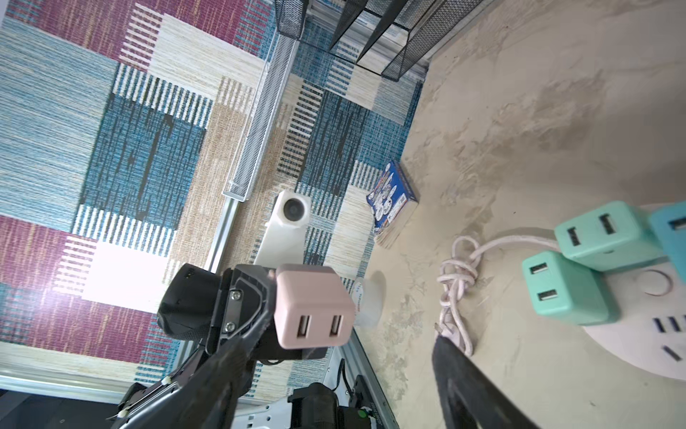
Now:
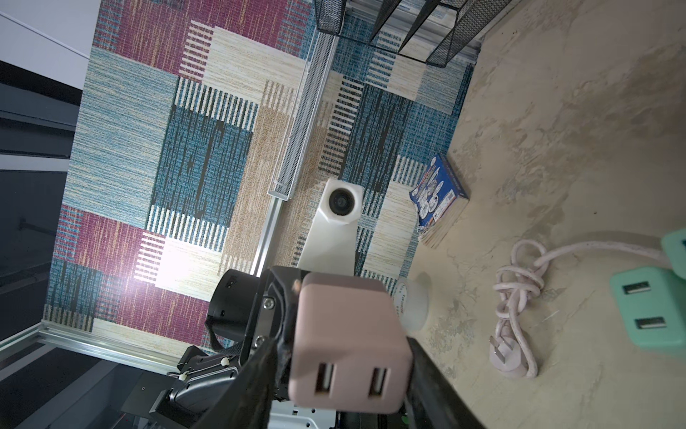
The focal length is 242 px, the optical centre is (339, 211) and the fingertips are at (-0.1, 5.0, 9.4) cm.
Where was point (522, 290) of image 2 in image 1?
[460, 280]
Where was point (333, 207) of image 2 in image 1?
[287, 213]
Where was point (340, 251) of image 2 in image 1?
[293, 254]
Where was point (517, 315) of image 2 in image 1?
[456, 302]
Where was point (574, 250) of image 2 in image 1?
[499, 243]
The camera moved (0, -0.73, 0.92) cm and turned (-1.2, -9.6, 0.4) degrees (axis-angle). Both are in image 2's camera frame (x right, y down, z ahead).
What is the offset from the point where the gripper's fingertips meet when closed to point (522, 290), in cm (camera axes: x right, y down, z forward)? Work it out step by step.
Match in image 1: (460, 280)
Lens distortion: small
Without the rotation = (460, 280) rotated by (1.2, 9.6, -0.4) degrees = (515, 281)
Shift in y = 281 - 290 = -9 px, too small to triangulate
Estimated depth ≈ 26.5 cm
Right of the camera ≈ 20.1 cm
Down from the camera ≈ 8.1 cm
Offset = (right, down, depth) - fingertips = (20.1, 8.1, 26.5) - (-0.1, 5.0, 9.4) = (20.2, 3.1, 17.1) cm
Between the fingers? no
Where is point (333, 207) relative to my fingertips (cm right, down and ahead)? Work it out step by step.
Match in image 1: (287, 213)
Lens distortion: small
Without the rotation = (287, 213) rotated by (1.2, 9.6, -0.4) degrees = (328, 208)
Shift in x = 328 - 333 = -5 px, too small to triangulate
Estimated depth ≈ 20.3 cm
Right of the camera = (x - centre x) × depth / focal length = (333 - 339) × 20.3 / 242 = -0.5 cm
Down from the camera = (y - centre y) × depth / focal length = (207 - 211) × 20.3 / 242 = -0.3 cm
Offset = (right, down, depth) - fingertips = (-0.5, -0.3, 20.3) - (-0.1, 5.0, 9.4) = (-0.4, -5.3, 10.9) cm
Between the fingers? no
